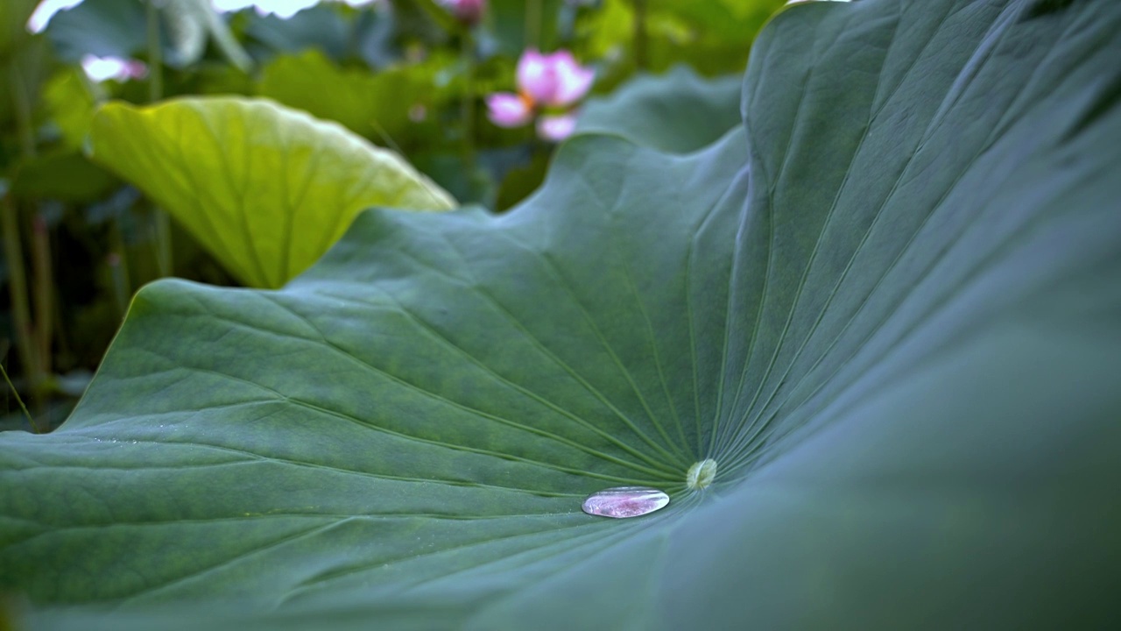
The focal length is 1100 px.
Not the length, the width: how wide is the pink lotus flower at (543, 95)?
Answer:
~13.8 centimeters
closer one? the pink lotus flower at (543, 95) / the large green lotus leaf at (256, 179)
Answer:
the large green lotus leaf
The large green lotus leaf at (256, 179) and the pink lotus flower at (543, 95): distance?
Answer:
~52.5 centimeters
